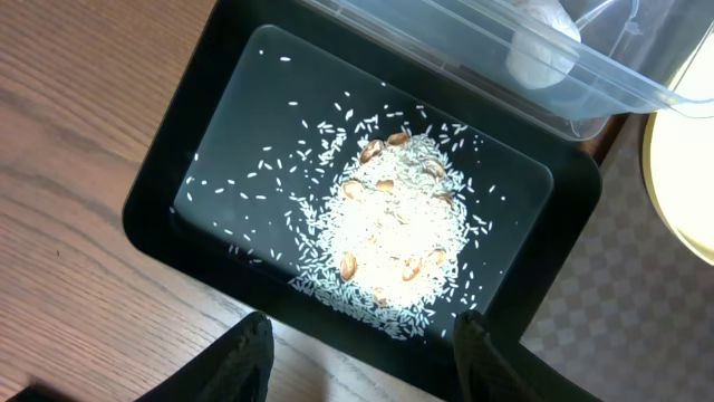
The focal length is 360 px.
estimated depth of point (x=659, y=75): 253 mm
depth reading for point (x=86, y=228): 274 mm
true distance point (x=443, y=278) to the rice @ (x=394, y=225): 55 mm
